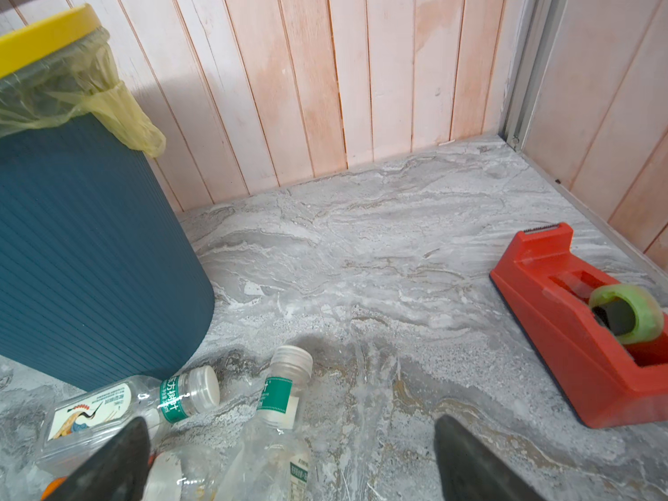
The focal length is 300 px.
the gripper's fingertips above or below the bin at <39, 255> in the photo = below
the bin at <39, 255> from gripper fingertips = 0.216 m
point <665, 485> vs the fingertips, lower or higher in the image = lower
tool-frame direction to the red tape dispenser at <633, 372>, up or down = down
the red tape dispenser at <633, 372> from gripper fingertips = 0.243 m
